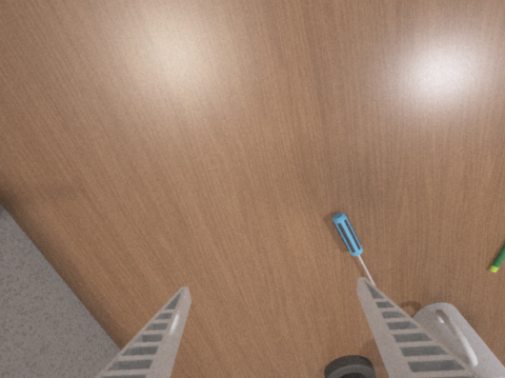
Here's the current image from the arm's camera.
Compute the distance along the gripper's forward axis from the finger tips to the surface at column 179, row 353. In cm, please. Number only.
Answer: 19.6
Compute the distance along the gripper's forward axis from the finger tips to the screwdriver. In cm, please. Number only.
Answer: 18.1
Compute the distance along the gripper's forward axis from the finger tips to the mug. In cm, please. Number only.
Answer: 12.4
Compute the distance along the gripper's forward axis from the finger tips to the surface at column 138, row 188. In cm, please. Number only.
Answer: 18.7
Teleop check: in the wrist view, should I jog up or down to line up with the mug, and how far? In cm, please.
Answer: down: 23.3
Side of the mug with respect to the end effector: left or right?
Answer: right
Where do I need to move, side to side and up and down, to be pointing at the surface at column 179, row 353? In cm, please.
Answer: left: 14.8, then down: 33.1
